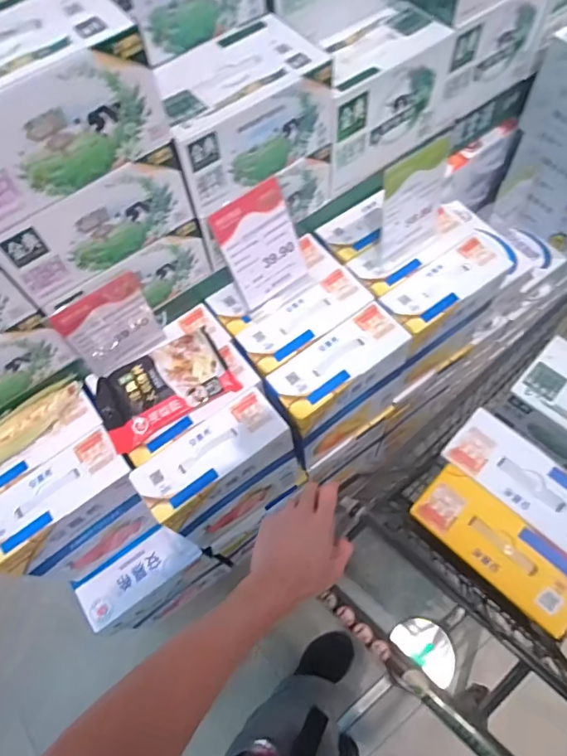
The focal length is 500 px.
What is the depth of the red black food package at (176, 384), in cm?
93.3
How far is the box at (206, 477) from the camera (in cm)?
103.1
